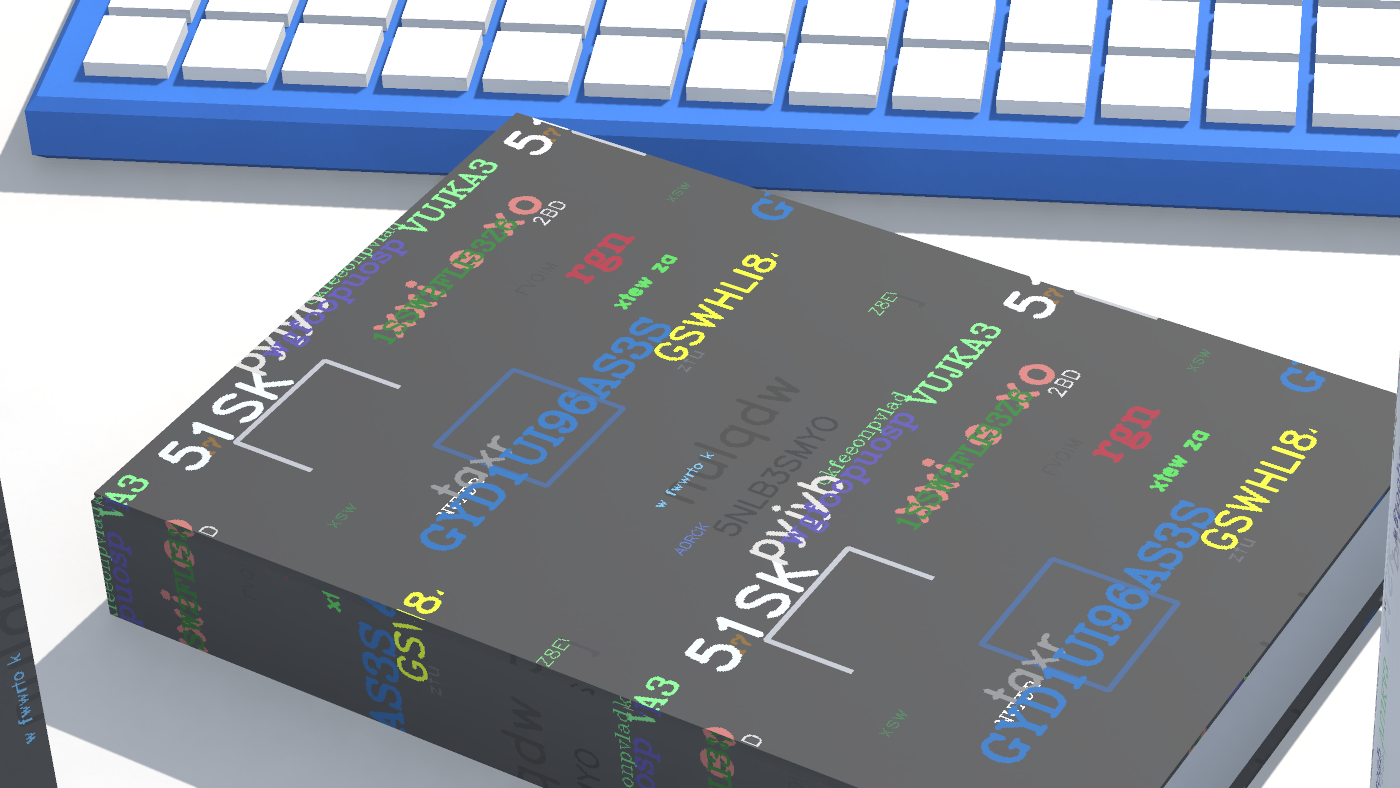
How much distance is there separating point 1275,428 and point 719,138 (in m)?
0.140

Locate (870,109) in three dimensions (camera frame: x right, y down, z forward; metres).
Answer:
(0.031, -0.052, 0.790)

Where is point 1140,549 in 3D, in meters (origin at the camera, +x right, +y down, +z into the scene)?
(0.068, 0.024, 0.672)

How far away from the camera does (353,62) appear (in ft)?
2.641

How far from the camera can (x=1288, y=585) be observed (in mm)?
664

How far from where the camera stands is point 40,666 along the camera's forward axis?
700 millimetres

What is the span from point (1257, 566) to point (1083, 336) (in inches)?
2.53

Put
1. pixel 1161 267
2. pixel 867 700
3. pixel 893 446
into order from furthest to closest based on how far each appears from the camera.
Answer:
pixel 1161 267 → pixel 893 446 → pixel 867 700

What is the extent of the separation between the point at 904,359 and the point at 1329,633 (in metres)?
0.084

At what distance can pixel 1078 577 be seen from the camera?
26.28 inches

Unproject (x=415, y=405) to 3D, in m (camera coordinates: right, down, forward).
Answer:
(-0.047, 0.002, 0.709)

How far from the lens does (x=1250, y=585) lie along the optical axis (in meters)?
0.664

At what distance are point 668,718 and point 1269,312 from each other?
16.6 cm

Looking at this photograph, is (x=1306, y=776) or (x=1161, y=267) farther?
(x=1161, y=267)

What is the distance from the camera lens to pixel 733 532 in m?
0.680

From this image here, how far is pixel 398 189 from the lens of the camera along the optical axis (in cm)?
80.2

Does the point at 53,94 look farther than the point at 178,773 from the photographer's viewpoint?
Yes

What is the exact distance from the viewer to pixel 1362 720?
0.676 meters

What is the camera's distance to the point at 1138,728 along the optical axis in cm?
64.0

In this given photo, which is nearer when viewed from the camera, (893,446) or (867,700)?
(867,700)

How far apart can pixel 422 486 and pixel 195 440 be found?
0.132 feet

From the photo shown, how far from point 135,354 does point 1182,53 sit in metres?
0.199

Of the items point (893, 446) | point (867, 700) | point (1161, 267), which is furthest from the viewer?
point (1161, 267)
